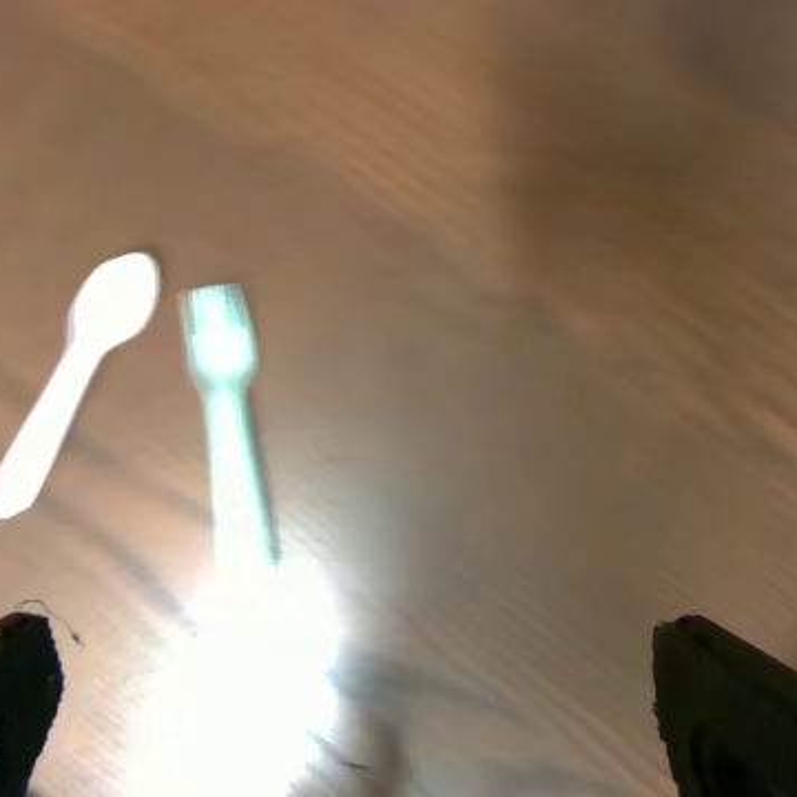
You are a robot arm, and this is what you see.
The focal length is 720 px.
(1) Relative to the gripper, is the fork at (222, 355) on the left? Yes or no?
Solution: Yes.
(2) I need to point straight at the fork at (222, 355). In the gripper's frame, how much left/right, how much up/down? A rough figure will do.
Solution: The gripper should go 7 centimetres left and 8 centimetres down.
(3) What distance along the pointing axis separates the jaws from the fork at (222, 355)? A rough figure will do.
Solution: I'd say 29 centimetres.
